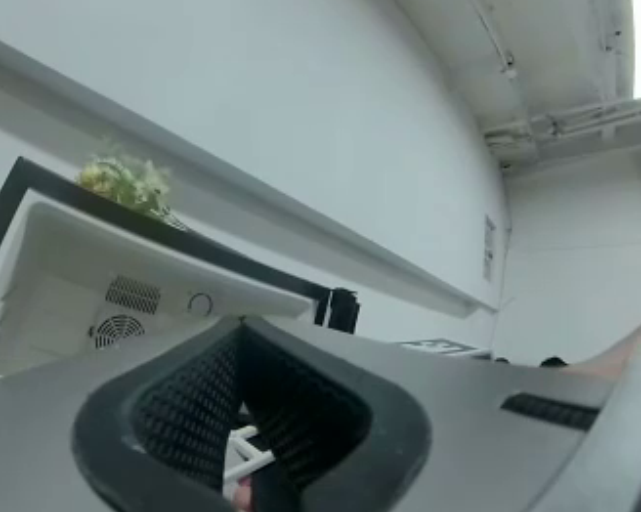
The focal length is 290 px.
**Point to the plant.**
(128, 186)

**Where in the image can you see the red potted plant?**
No red potted plant in this image

